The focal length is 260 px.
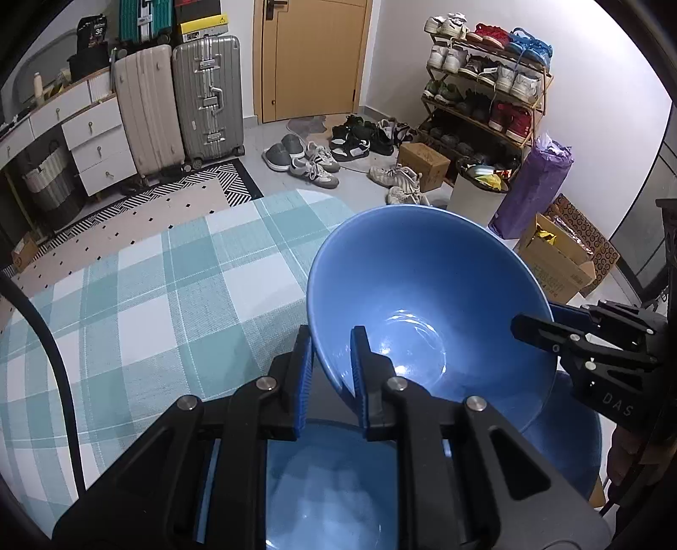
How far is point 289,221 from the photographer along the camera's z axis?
16.94 inches

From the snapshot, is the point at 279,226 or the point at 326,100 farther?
the point at 326,100

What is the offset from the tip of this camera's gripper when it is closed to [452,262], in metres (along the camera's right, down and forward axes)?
(0.117, -0.038, 0.100)

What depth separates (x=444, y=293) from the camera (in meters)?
0.24

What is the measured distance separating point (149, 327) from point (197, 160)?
160.7 centimetres

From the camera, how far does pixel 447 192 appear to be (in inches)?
62.15

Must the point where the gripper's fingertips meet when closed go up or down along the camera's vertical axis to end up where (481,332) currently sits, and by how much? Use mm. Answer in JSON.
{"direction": "down", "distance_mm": 30}

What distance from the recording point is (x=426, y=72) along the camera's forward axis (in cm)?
169.0

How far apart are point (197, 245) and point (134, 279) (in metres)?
0.12

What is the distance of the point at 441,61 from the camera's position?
1165mm

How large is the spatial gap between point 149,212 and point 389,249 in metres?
1.60

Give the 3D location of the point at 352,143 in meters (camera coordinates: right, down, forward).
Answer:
(0.159, -0.912, 1.790)

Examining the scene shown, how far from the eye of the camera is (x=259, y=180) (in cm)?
157.2

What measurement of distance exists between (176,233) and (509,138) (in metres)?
1.63

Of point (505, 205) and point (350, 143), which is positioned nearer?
point (505, 205)

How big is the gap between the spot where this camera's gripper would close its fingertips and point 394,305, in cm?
12.0

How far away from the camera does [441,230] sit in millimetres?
224

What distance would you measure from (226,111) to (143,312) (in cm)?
155.8

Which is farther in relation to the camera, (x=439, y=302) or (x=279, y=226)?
(x=279, y=226)

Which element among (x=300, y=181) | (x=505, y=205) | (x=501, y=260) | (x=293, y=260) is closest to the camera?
(x=501, y=260)

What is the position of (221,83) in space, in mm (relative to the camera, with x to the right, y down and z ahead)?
(-673, -1108, 1192)

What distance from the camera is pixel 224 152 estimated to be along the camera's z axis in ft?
5.16

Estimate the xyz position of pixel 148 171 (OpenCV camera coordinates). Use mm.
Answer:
(-1224, -625, 1335)

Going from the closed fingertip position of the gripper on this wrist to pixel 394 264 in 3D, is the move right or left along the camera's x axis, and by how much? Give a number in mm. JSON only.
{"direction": "right", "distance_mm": 57}

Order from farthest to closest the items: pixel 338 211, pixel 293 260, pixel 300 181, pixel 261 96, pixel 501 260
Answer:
pixel 261 96 > pixel 300 181 > pixel 338 211 > pixel 293 260 > pixel 501 260

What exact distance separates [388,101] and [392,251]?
8.826 ft

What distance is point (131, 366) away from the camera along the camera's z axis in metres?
0.24
